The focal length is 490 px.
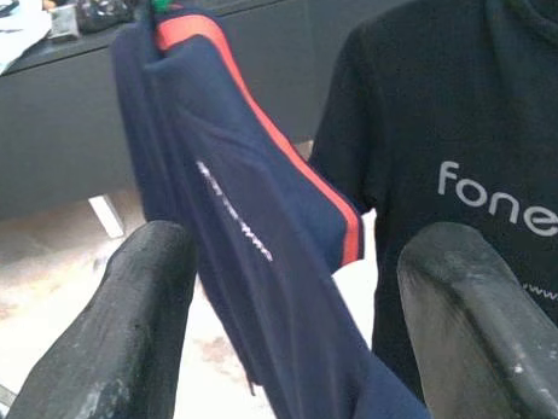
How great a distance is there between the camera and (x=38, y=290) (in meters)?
1.197

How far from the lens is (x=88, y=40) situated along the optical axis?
2.863 ft

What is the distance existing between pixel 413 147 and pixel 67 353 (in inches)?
15.20

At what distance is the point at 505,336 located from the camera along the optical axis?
6.4 centimetres

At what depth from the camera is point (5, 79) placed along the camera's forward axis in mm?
877

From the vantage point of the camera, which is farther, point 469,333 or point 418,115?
point 418,115

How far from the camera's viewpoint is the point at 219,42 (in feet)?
0.782

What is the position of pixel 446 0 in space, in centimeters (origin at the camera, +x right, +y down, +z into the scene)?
(11.3, -14.1, 33.7)

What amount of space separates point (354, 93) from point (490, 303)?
363 millimetres

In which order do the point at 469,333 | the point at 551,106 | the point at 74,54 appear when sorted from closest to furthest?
the point at 469,333
the point at 551,106
the point at 74,54

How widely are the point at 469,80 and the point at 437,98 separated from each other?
28 millimetres

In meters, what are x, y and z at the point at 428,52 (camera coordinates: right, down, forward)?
(0.108, -0.113, 0.358)

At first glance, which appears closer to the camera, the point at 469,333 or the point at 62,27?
the point at 469,333

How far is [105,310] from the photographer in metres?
0.066

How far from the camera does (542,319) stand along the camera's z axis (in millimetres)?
68

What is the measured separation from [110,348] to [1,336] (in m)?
1.256

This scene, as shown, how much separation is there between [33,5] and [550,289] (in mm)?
1022

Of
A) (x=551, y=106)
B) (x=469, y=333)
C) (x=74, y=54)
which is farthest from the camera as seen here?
(x=74, y=54)

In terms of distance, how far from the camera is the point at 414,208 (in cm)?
45.2

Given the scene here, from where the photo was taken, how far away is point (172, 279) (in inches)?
3.08

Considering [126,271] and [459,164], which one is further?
[459,164]

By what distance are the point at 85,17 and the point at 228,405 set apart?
77.1cm

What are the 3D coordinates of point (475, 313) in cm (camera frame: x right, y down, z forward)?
(2.8, 1.5, 6.9)
